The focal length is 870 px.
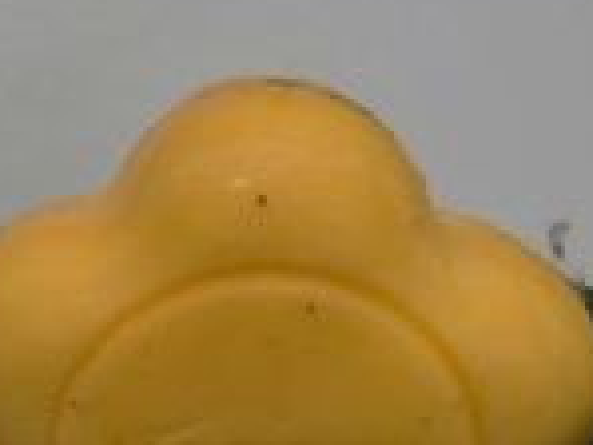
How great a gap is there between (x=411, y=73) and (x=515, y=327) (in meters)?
0.193

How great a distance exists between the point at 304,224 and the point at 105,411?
2.2cm

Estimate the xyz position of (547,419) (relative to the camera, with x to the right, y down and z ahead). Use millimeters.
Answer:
(20, 16, 74)

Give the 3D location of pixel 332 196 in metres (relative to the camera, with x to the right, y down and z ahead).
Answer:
(0.002, -0.002, 0.068)

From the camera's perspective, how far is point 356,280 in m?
0.068

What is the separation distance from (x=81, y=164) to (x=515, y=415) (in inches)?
6.95

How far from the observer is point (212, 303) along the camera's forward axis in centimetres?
6.7

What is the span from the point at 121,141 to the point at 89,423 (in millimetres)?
175

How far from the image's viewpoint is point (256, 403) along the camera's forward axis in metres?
0.069

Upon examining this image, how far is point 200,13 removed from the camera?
10.34 inches

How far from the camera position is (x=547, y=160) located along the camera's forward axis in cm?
24.7

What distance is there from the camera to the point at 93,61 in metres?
0.248

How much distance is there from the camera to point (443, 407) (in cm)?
7.0

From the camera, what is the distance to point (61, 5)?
259 mm

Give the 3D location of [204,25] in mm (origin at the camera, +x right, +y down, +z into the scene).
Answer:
(-28, -58, 260)

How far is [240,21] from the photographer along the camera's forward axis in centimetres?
26.3
